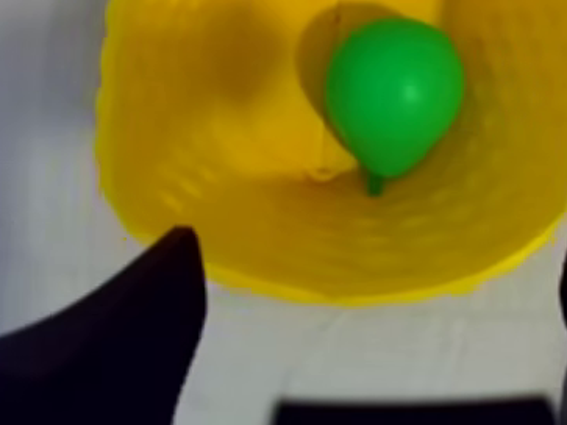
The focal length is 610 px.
A gripper closing on the green pear needs an opening of about 2.7 inches.
The green pear has a depth from the camera of 10.5 inches.
The estimated depth of the yellow basket from the camera is 9.1 inches.
